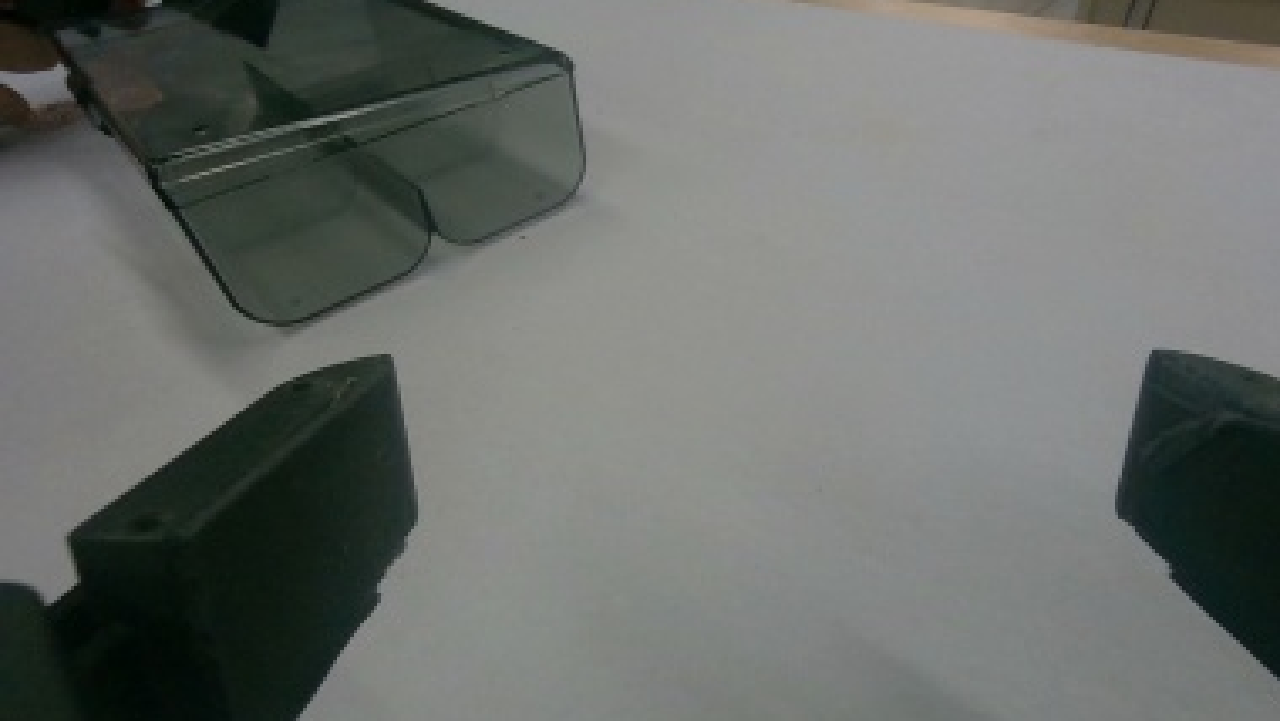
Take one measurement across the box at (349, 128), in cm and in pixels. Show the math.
Real span ≈ 11.8 cm
Endpoints: (153, 183), (572, 66)
Span in the image = √((572 − 153)² + (183 − 66)²) = 435 px
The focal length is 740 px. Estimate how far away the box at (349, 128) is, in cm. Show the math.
Distance from the camera = focal length × real span / span in the image = 740 × 11.8 / 435 = 20.1 cm
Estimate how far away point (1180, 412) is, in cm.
7.7
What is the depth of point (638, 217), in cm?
25.4
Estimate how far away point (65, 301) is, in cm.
23.3
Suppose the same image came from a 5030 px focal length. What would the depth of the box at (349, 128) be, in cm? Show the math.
Distance from the camera = focal length × real span / span in the image = 5030 × 11.8 / 435 = 136.4 cm
